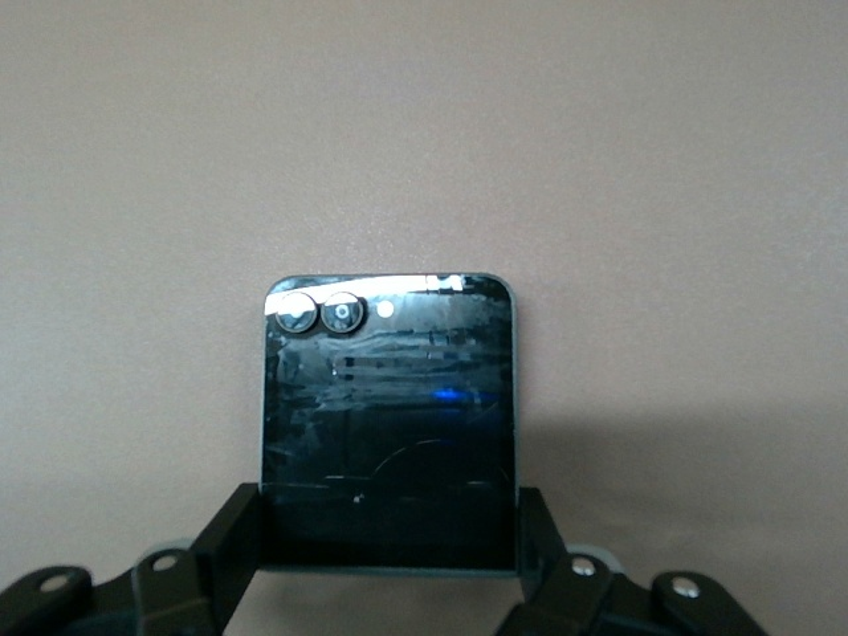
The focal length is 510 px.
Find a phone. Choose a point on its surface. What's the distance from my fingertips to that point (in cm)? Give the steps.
Where the fingertips would meet: at (393, 506), depth ≈ 16.4 cm
Phone: at (390, 424), depth ≈ 14.9 cm
Ahead = object depth − fingertip depth = 14.9 − 16.4 = -1.5 cm
Right of the fingertips ≈ 0.0 cm
Down from the fingertips ≈ -2.9 cm
Distance = √(ahead² + right² + down²) = √((-1.5)² + 0.0² + (-2.9)²) = 3.3 cm
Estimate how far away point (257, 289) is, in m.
0.171
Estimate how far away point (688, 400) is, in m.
0.153
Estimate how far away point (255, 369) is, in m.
0.169
